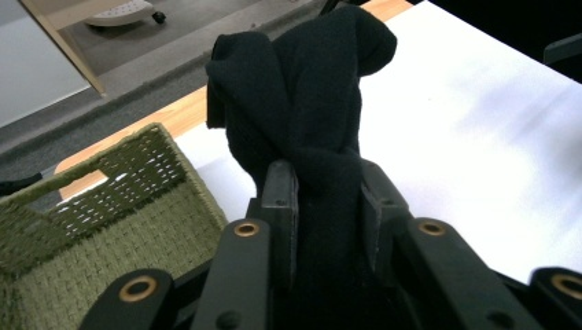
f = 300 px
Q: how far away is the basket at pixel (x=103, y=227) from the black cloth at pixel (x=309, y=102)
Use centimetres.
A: 40.9 cm
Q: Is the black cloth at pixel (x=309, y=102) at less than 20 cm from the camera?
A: yes
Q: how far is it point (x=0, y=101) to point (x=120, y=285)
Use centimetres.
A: 159.2 cm
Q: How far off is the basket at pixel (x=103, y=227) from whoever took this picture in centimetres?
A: 40.1 cm
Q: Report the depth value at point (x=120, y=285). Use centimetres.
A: 5.9 cm
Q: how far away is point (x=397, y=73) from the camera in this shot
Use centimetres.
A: 54.1 cm
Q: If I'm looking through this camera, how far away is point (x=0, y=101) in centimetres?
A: 116.7 cm
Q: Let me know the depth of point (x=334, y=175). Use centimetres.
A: 9.4 cm
